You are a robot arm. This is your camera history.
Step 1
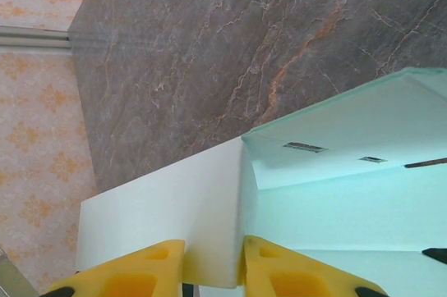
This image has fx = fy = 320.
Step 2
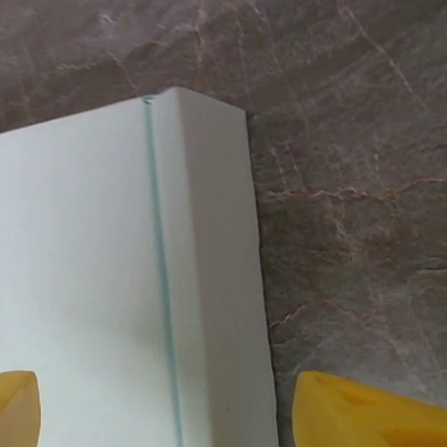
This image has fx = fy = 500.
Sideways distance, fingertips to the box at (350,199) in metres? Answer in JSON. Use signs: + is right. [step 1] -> {"right_m": 0.077}
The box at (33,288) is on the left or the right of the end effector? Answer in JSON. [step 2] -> {"result": "left"}
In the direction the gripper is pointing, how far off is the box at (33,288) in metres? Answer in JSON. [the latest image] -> {"result_m": 0.037}
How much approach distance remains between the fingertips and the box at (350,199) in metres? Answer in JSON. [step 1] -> {"result_m": 0.076}
